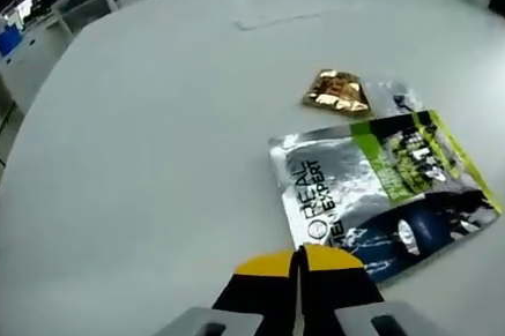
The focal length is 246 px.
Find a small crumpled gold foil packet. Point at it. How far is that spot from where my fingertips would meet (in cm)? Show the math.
Where the fingertips would meet: pixel (284, 228), depth ≈ 12.4 cm
Small crumpled gold foil packet: pixel (337, 91), depth ≈ 22.7 cm
Ahead = object depth − fingertip depth = 22.7 − 12.4 = 10.3 cm
Right of the fingertips ≈ 4.8 cm
Down from the fingertips ≈ -9.1 cm
Straight-line distance = √(ahead² + right² + down²) = √(10.3² + 4.8² + (-9.1)²) = 14.6 cm
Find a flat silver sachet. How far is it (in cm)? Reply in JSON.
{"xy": [381, 193], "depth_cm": 15.0}
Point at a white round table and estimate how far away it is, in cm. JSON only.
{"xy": [146, 144], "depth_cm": 19.3}
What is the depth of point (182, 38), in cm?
34.8
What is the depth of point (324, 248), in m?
0.096
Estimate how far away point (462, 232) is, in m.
0.125
